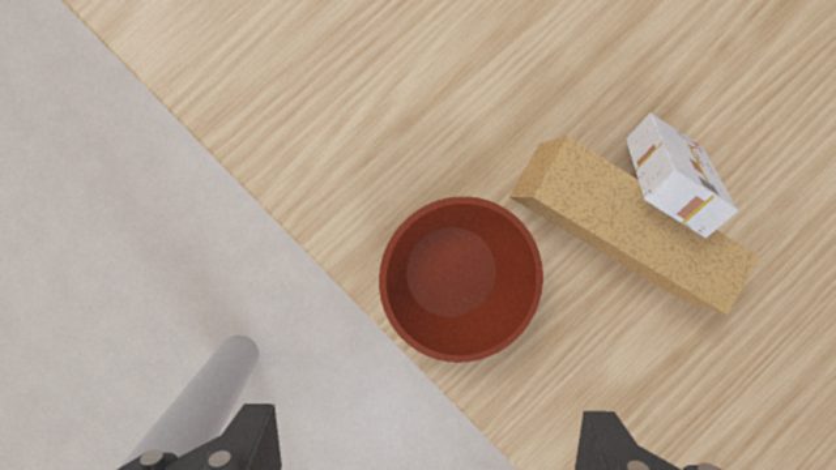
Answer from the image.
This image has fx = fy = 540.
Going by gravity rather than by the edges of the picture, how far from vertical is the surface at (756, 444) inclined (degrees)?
Approximately 90 deg.
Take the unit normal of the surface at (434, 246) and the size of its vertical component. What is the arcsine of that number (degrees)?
Approximately 90 deg.
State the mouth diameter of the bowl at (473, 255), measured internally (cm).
Approximately 8.6 cm.
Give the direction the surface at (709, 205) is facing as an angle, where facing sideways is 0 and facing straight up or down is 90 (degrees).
Approximately 54 deg.
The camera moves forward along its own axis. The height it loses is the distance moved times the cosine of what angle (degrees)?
Approximately 9 deg.
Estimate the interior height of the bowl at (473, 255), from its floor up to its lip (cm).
Approximately 3.2 cm.
